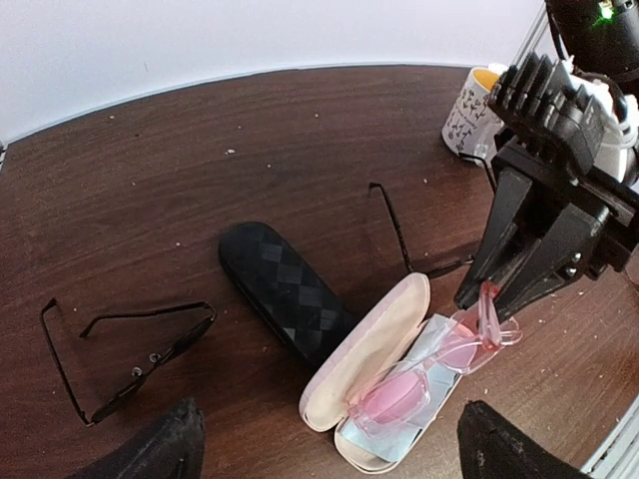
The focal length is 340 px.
Q1. my fingertips and the black case at (296,303): how far apart?
A. 18.2 centimetres B. 10.7 centimetres C. 31.1 centimetres
A1. A. 18.2 centimetres

Q2. Say whether the pink case at (384,334) is left of the gripper.
A. No B. Yes
A2. A. No

Q3. How far should the end effector advance along its axis to be level with the pink case at (384,334)?
A. 33.3 centimetres B. 16.1 centimetres C. 69.0 centimetres
A3. B. 16.1 centimetres

